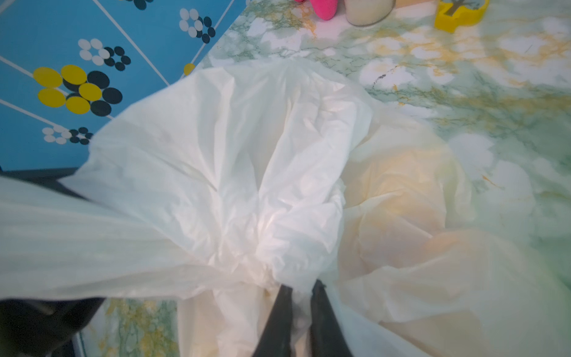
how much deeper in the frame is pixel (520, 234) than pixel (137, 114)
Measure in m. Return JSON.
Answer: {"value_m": 0.037}
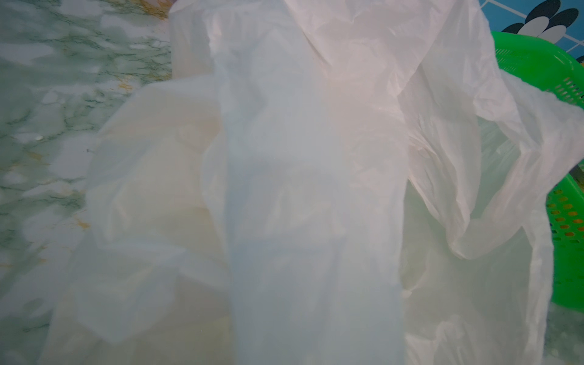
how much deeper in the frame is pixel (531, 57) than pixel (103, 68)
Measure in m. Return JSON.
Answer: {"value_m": 0.129}
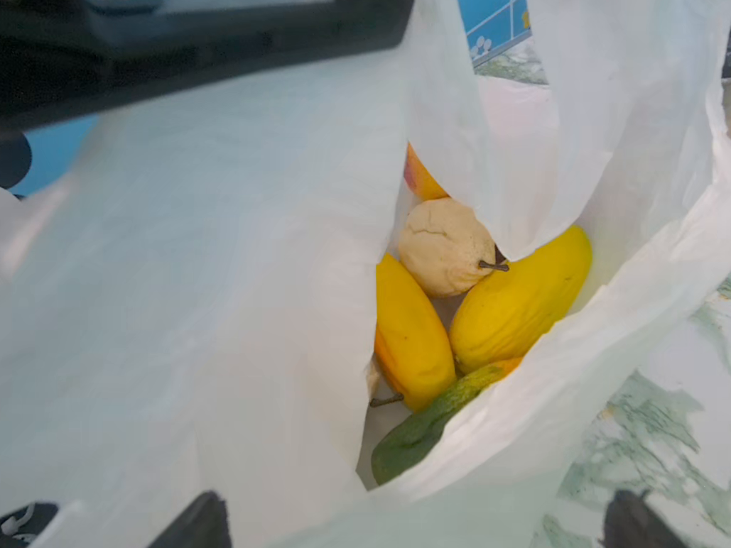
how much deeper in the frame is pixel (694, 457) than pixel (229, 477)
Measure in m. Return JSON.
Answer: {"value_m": 0.101}
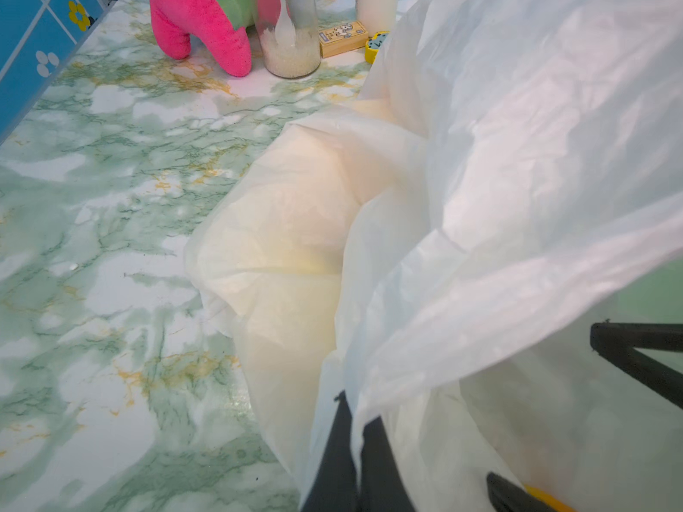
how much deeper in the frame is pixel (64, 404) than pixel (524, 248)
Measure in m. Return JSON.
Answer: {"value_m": 0.119}
